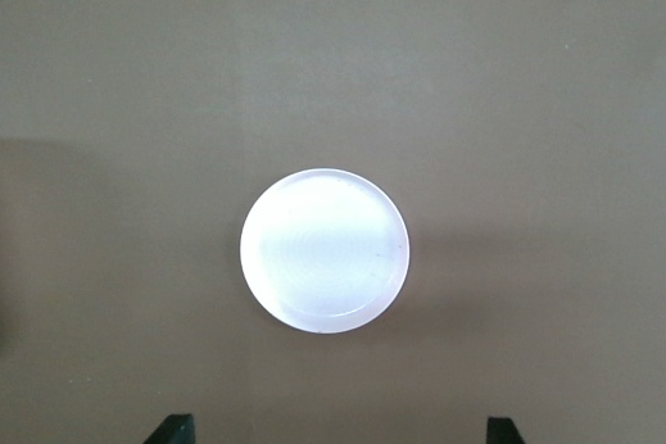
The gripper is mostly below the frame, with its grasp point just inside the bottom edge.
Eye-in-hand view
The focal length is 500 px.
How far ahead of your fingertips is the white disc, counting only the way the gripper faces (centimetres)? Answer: 40.1 cm
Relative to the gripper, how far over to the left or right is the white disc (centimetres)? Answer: left by 4.5 cm
